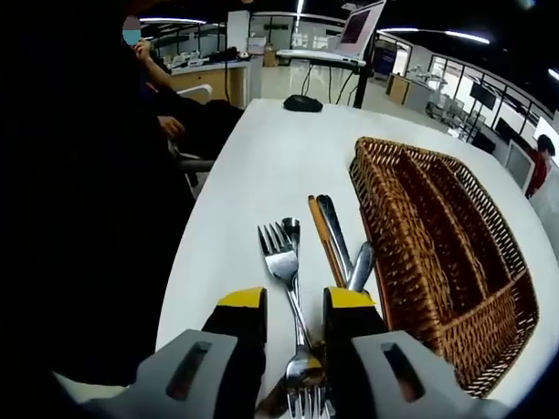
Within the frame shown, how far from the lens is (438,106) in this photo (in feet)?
10.66

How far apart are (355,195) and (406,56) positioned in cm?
687.8

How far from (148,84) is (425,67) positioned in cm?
684.1

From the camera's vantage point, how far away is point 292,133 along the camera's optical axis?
1.141 feet

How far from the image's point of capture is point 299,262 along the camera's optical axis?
17.3 centimetres

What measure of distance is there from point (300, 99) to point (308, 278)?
0.43 meters

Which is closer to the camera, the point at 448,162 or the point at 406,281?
the point at 406,281

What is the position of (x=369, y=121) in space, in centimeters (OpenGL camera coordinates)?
(23.5, 23.2, -43.1)

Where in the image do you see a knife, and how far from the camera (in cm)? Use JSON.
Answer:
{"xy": [335, 238], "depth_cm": 19.0}

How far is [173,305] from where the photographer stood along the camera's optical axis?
0.445 ft

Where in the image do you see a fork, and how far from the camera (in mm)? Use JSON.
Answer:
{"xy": [288, 282], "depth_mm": 156}

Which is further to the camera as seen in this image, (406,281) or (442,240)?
(442,240)

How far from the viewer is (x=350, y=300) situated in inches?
3.52

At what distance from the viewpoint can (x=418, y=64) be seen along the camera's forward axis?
3.43 metres

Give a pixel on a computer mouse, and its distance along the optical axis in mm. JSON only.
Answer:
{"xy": [303, 103], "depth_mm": 426}

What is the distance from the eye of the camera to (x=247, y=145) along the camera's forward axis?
1.022 feet

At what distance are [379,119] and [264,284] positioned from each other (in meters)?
0.54

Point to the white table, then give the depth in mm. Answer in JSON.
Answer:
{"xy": [278, 168], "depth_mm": 269}

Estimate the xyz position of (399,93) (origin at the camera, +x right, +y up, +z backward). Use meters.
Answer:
(3.038, 2.979, -3.564)

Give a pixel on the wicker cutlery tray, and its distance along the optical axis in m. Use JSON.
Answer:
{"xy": [448, 255], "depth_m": 0.149}

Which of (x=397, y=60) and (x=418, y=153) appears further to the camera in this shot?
(x=397, y=60)

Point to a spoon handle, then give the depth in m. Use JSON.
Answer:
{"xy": [360, 267], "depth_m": 0.167}

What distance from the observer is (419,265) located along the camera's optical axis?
0.12 metres
